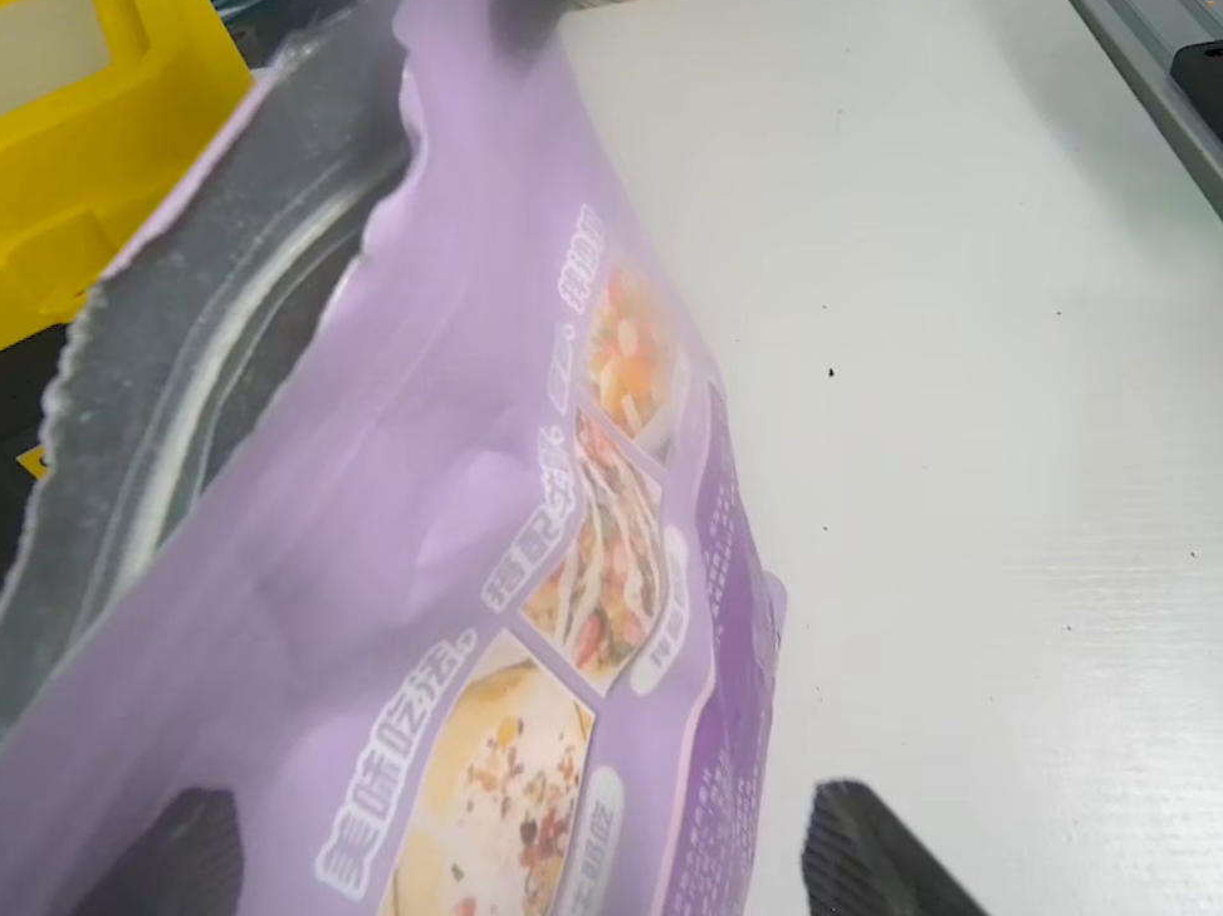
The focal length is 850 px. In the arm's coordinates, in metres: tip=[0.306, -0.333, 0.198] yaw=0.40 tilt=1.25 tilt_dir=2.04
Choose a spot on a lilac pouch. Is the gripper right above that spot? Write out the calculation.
Lilac pouch: pixel (422, 633)
Where the gripper would land: (583, 908)
Offset right in the picture ≈ -0.014 m
Offset up in the picture ≈ 0.023 m
Picture right, in the arm's axes = (cos(yaw), sin(yaw)) = (cos(0.40), sin(0.40)) = (0.921, 0.389)
Picture up, in the arm's axes = (-sin(yaw), cos(yaw)) = (-0.389, 0.921)
Move = offset right × picture right + offset up × picture up = -0.014 × (0.921, 0.389) + 0.023 × (-0.389, 0.921) = (-0.022, 0.016) m
Goal = tip + move = (0.306, -0.333) + (-0.022, 0.016) = (0.284, -0.317) m
Distance to move = √((-0.022)² + 0.016²) = 0.027 m
Lined up (within 0.02 m)? 0.027 ≥ 0.02, so no
